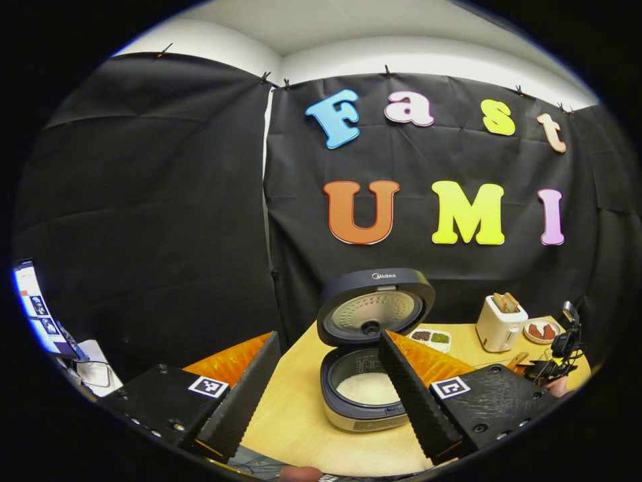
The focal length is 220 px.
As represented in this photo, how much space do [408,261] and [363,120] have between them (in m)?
0.739

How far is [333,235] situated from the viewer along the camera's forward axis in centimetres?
90.6

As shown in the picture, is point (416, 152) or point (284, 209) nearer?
point (416, 152)

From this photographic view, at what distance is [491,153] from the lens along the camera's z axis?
24.60 inches

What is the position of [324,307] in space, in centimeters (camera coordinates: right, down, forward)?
(0.4, 12.0, 32.4)

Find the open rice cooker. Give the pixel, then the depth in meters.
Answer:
(372, 361), 0.426 meters

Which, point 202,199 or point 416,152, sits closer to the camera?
point 202,199

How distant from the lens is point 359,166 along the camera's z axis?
2.802 feet

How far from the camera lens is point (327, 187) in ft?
2.963

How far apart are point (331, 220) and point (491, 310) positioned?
0.740m

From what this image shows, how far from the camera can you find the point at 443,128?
695 millimetres

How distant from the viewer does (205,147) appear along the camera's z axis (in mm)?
645

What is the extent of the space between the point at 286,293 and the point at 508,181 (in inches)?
47.14

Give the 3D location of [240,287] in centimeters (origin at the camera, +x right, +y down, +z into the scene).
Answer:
(-34.1, 21.9, 83.2)

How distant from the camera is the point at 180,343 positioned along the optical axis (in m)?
0.561

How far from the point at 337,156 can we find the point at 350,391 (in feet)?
3.159

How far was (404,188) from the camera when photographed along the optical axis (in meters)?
0.797
